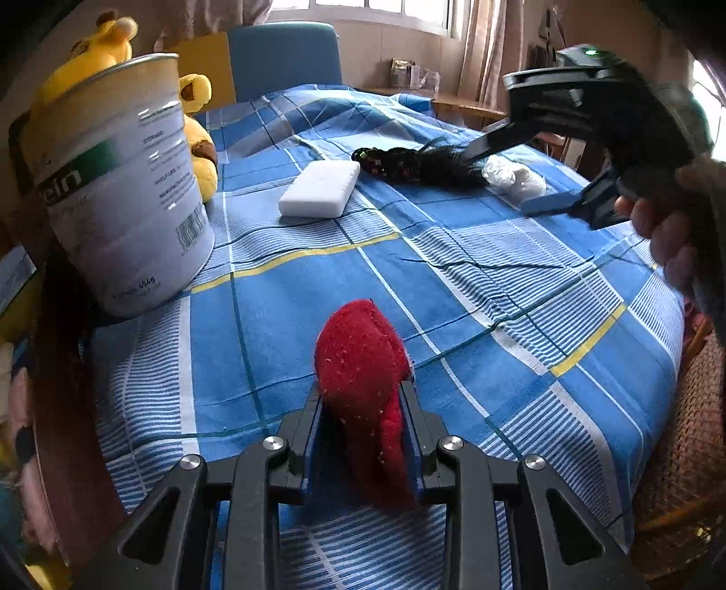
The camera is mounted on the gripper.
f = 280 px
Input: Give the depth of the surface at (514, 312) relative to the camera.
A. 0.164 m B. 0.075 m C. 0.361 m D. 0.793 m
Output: A. 0.164 m
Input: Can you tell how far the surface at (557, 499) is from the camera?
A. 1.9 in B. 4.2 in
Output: A. 1.9 in
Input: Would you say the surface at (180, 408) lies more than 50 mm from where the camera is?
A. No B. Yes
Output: B. Yes
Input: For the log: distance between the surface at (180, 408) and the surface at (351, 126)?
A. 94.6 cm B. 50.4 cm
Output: B. 50.4 cm
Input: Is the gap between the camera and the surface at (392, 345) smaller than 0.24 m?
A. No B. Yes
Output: B. Yes
